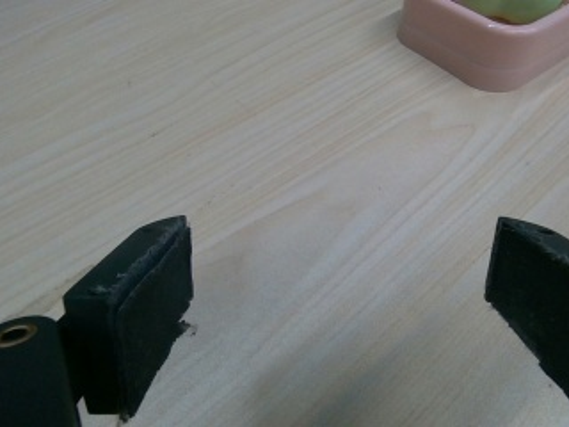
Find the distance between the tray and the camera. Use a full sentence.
Along the camera's viewing axis, the tray is 188 millimetres out.
